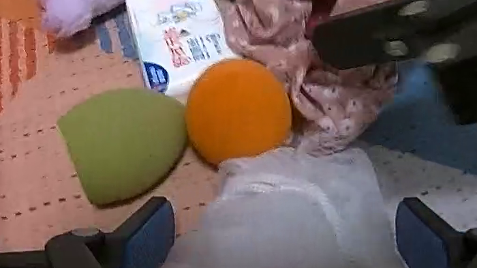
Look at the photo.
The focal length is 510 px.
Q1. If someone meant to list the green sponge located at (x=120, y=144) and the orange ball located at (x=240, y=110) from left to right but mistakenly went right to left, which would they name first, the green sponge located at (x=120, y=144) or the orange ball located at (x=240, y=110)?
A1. the orange ball

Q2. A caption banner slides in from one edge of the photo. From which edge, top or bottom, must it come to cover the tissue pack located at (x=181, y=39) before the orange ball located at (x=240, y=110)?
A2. top

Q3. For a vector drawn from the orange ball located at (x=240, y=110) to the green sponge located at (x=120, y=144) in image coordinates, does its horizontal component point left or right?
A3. left

